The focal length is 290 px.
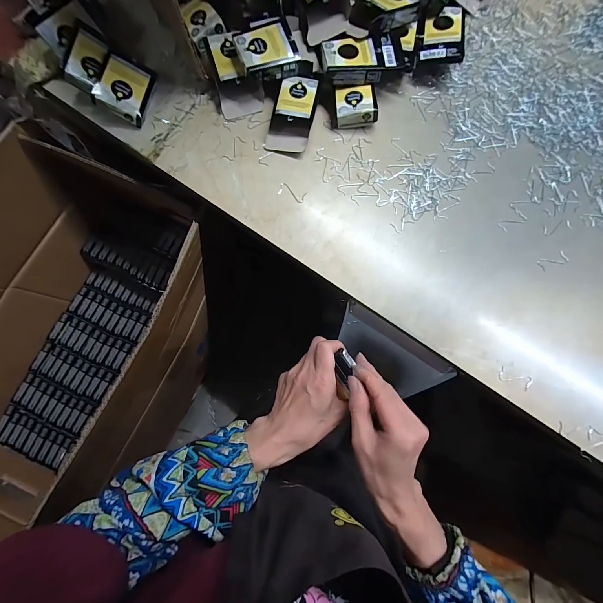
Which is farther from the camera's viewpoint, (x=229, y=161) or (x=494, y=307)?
(x=229, y=161)

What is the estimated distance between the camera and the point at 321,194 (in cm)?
36.2

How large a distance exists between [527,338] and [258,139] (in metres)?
0.41

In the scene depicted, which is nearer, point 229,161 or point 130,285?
point 229,161

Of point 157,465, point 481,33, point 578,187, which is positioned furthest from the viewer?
point 481,33

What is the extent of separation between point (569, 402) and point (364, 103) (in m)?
0.42

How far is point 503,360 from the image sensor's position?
12.73 inches

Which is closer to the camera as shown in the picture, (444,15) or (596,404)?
(596,404)

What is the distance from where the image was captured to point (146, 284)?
62.6 cm

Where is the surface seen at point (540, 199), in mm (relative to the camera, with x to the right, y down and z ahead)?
(301, -128, 360)

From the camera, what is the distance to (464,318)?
336 millimetres

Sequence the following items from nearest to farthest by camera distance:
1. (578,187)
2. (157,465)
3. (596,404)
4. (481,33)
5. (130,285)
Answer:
(157,465), (596,404), (578,187), (481,33), (130,285)

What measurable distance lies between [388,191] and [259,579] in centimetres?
40.3

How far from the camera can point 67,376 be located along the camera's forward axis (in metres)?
0.64

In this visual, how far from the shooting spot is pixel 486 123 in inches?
14.97

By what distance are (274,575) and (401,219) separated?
0.37 meters

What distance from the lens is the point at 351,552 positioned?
21.8cm

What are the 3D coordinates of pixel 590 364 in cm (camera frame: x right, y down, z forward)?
(32.6, 7.1, 32.3)

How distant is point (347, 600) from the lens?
0.973 feet

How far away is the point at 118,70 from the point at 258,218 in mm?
251

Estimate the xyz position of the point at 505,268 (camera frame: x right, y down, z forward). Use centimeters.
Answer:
(24.7, -4.0, 34.6)

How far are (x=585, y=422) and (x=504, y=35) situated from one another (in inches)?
20.46

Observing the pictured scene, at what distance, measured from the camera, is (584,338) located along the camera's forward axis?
0.33 metres
